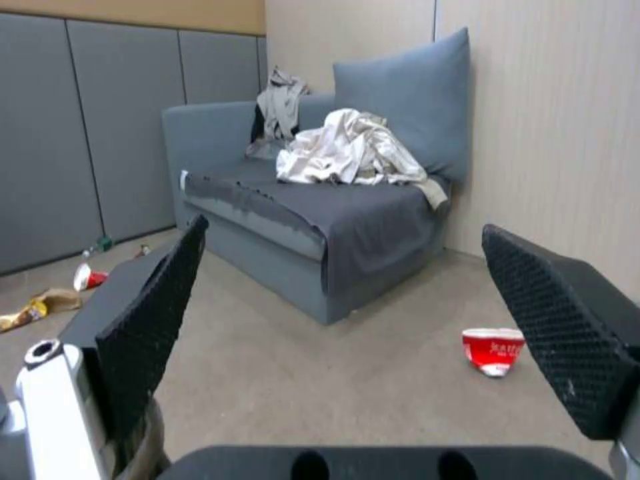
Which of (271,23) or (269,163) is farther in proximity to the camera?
(271,23)

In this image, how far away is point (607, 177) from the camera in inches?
40.37

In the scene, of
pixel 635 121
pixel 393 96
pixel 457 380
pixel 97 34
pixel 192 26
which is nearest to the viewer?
pixel 457 380

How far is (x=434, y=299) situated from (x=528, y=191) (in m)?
0.483

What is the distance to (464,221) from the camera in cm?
139.3

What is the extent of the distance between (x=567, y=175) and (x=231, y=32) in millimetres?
1848

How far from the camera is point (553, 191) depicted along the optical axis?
44.80 inches

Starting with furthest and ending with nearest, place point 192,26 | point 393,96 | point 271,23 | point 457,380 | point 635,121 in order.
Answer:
point 271,23, point 192,26, point 393,96, point 635,121, point 457,380

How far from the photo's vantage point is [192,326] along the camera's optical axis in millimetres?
1085

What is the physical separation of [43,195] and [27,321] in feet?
2.098

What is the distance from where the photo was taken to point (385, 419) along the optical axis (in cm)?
72.2

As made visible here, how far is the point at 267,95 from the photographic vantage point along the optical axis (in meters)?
1.947

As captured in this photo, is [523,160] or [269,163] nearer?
[523,160]

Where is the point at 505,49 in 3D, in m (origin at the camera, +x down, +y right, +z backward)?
(-0.541, 0.676, -1.165)

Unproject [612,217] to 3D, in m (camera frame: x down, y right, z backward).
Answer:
(-0.074, 0.949, -1.036)

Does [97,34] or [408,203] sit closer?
[408,203]

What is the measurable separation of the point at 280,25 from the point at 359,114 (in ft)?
3.431

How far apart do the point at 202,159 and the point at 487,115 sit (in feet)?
4.728

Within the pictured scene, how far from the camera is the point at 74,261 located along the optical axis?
1.640m

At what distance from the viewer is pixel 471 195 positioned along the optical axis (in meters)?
1.351

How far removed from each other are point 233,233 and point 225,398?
0.694 meters

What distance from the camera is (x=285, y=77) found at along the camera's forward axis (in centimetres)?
191.8

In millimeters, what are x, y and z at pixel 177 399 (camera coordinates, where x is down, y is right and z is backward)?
(286, -358, -809)
